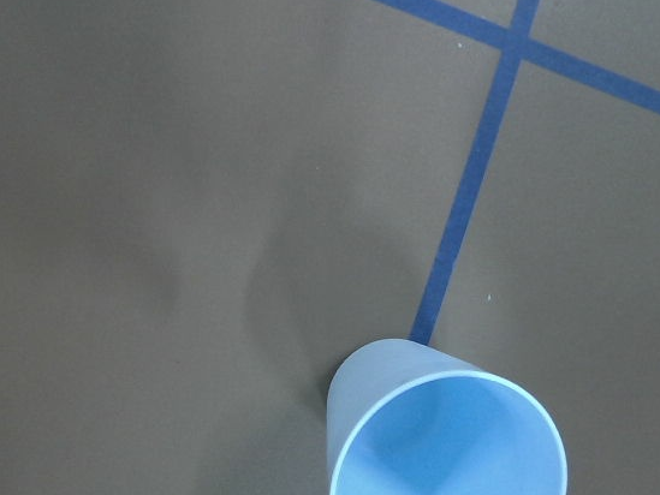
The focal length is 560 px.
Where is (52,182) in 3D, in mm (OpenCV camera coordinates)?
(-111, -26, 226)

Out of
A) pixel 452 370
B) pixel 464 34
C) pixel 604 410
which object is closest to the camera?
pixel 452 370

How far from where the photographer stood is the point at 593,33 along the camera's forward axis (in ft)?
0.827

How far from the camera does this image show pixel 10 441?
23.4 cm

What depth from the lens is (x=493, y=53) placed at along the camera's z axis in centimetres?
24.6

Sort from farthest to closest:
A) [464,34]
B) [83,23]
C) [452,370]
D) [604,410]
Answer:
[604,410], [464,34], [83,23], [452,370]

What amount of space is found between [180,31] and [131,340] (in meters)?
0.129

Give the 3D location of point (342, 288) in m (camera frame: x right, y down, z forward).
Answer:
(0.005, 0.018, 0.247)

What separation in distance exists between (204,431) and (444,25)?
0.675 ft

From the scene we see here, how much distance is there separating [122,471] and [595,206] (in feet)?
0.801

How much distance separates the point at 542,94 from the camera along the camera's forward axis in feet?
0.825

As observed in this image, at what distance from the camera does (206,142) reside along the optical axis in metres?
0.233

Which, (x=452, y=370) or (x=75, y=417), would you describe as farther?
(x=75, y=417)

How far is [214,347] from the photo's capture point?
24.2 cm

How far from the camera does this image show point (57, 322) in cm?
23.2

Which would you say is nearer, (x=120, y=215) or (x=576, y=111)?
(x=120, y=215)

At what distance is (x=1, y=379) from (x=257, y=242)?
0.385 ft

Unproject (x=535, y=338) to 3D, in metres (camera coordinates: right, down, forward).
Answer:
(0.097, 0.043, 0.263)

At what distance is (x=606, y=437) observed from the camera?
0.273m

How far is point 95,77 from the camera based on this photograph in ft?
0.737

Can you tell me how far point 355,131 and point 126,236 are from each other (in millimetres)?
105

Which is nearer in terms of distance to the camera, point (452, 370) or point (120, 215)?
point (452, 370)

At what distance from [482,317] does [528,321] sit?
2.3 centimetres
